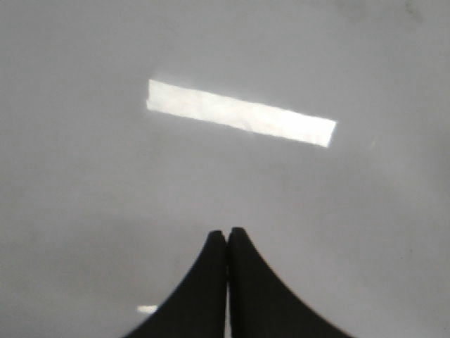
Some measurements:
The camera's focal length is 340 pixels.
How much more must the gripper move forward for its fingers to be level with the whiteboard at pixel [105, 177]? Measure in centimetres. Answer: Estimated 8.5 cm.
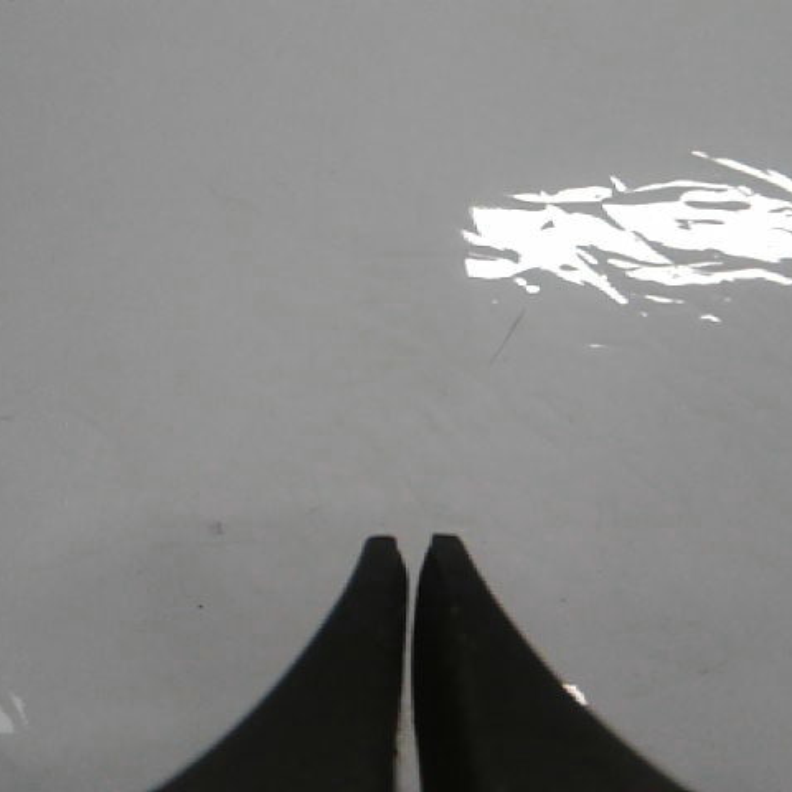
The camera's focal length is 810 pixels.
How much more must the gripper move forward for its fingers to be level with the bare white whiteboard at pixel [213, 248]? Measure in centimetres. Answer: Estimated 12.1 cm.
